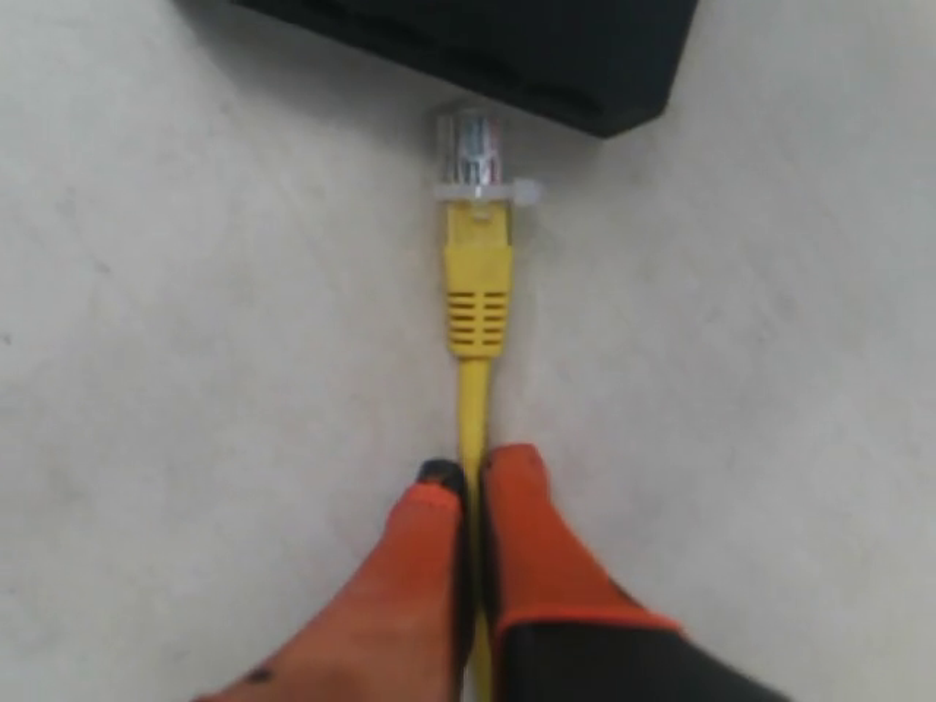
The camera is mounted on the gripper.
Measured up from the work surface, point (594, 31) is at 0.023 m.
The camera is 0.130 m above the work surface.
